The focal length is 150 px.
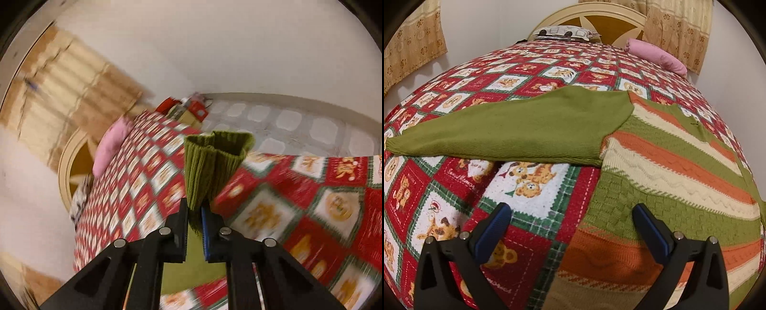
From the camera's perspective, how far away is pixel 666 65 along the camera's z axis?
760 millimetres

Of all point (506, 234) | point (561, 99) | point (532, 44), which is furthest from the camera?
point (532, 44)

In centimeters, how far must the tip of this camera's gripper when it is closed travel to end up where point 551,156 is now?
4.4

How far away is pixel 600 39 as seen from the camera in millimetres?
1123

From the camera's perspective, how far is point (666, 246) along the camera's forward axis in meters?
0.06

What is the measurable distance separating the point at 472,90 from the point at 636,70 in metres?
0.56

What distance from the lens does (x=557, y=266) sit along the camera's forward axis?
8.0 centimetres

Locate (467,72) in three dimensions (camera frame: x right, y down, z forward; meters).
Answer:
(-0.368, -0.321, 0.347)

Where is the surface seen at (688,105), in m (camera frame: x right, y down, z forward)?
(0.367, -0.180, 0.316)

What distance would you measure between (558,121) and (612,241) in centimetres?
13.5

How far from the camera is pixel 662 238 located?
62mm

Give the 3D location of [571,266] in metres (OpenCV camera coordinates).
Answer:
(0.000, 0.064, 0.073)

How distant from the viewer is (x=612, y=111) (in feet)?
0.64

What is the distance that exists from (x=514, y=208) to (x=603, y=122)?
137mm

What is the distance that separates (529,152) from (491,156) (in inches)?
1.67

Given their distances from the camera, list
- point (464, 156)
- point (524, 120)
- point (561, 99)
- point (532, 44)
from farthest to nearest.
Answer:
point (532, 44) > point (561, 99) > point (524, 120) > point (464, 156)

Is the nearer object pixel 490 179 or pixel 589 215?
pixel 589 215

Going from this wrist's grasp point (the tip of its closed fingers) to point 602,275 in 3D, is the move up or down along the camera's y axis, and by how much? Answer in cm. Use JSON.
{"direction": "down", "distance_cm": 3.5}

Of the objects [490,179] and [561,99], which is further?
[561,99]

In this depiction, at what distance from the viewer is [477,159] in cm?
13.4

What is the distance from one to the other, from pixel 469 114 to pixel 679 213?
0.948 ft

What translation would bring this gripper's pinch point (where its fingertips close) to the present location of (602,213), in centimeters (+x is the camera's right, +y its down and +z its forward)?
(2.2, 0.0, -3.7)

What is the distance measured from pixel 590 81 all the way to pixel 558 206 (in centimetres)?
27.9

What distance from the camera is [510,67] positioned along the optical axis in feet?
1.06

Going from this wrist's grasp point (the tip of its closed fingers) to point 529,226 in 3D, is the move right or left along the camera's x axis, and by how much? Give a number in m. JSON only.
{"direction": "left", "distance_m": 0.030}

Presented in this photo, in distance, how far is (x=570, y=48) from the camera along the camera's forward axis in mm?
623
